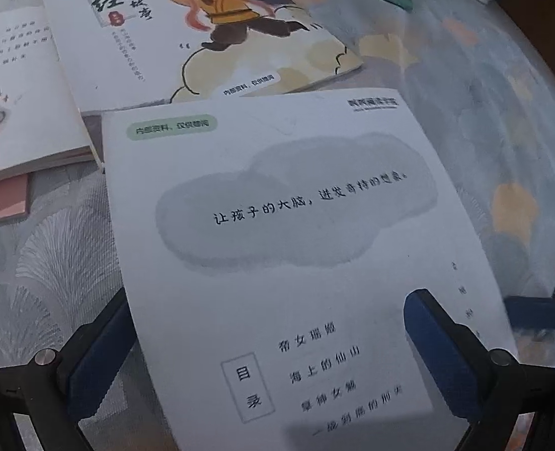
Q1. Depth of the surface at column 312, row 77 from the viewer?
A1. 144 mm

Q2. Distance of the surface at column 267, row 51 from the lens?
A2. 142 mm

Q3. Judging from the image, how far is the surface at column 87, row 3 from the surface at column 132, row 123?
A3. 107 mm

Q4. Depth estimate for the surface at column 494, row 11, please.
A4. 343 mm

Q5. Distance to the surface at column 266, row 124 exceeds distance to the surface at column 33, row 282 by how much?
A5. 40 mm

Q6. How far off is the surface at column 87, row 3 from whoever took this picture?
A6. 124 mm

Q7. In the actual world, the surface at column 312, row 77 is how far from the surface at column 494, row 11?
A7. 510 mm

